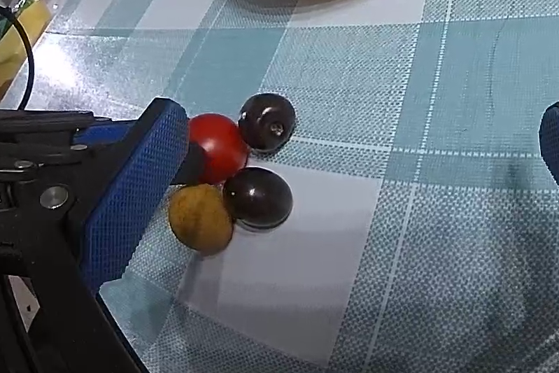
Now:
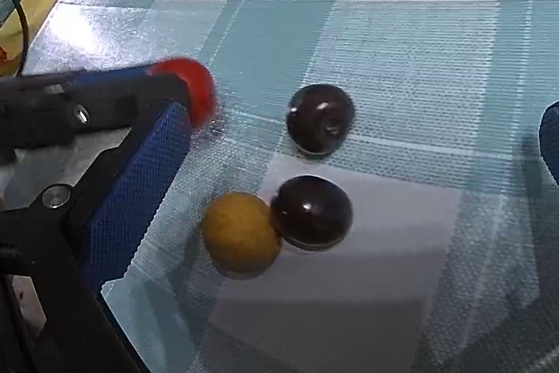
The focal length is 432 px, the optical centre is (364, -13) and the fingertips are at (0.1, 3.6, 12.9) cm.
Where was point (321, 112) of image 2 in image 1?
[266, 115]
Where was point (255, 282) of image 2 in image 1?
[214, 260]
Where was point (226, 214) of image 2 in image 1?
[188, 202]
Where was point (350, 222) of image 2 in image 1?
[290, 206]
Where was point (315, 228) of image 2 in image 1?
[259, 210]
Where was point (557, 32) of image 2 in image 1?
[468, 48]
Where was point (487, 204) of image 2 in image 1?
[402, 191]
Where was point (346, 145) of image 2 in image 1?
[289, 145]
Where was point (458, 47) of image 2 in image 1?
[383, 62]
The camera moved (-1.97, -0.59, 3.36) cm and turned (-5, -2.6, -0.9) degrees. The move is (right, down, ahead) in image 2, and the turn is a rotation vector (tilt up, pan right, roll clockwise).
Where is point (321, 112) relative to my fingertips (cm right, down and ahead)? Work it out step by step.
Same point in image 1: (266, 115)
Lens distortion: too large to triangulate
Estimated depth: about 14.7 cm
Right of the camera: about -1.5 cm
Down from the camera: about 4.4 cm
From the fingertips = (right, down, depth) - fingertips = (-1.5, 4.4, 14.7) - (0.1, 3.6, 12.9) = (-1.6, 0.8, 1.8) cm
Between the fingers? no
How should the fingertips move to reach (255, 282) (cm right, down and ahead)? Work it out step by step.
Same point in image 1: (214, 260)
Lens distortion: noticeable, but triangulation still works here
With the camera's turn undone = (214, 260) rotated by (5, 2.6, 0.9) degrees = (239, 204)
Disparity in y = 204 - 282 = -78 px
Pixels from centre = 204 - (-13) = 217 px
Depth = (focal length * move down - pixels from centre * move ahead) / disparity = (432 * (-0.59) - 217 * 3.36) / (-78) = (-254.88 - 729.12) / (-78) = -984 / (-78) = 12.6 cm
Right of the camera: about -4.0 cm
Down from the camera: about 10.7 cm
From the fingertips = (right, down, depth) - fingertips = (-4.0, 10.7, 12.6) - (0.1, 3.6, 12.9) = (-4.1, 7.1, -0.3) cm
Between the fingers? no
